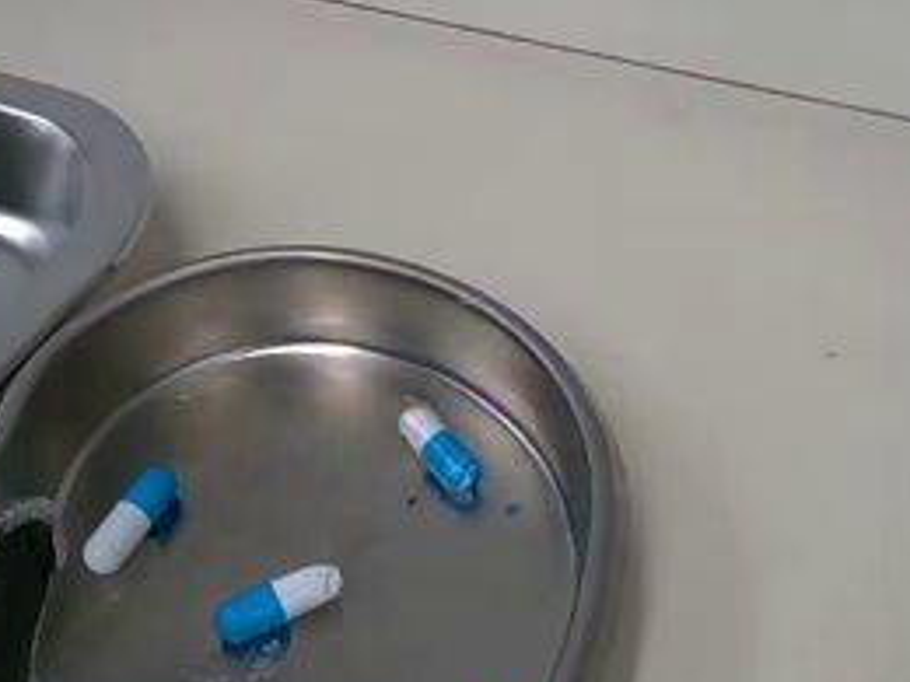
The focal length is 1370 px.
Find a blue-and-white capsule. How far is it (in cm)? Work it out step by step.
Pixel: (155, 494)
Opposite edges: (89, 568), (172, 470)
Size in pixels = sqrt((172 - 89)^2 + (568 - 470)^2) = 128 px
Physical size: about 2.3 cm
Distance = focal length * physical size / size in pixels = 1370 * 2.3 / 128 = 24.6 cm
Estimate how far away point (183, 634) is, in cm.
22.6
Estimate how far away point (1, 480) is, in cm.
23.3
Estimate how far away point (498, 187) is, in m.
0.300
